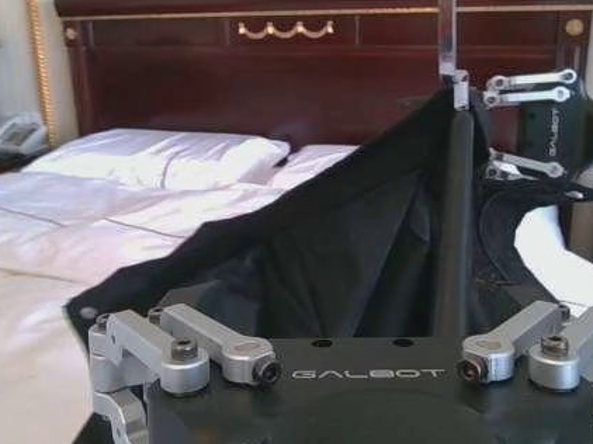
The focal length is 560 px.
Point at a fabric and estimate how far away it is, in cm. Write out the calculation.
Pixel: (158, 159)
Endpoints: (47, 154), (275, 165)
Span in pixels = sqrt((275 - 47)^2 + (165 - 154)^2) = 228 px
Actual span: about 78.6 cm
Distance = focal length * actual span / span in pixels = 560 * 78.6 / 228 = 193.1 cm
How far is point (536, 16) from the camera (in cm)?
162.6
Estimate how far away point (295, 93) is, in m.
1.971
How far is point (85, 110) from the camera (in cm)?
226.4
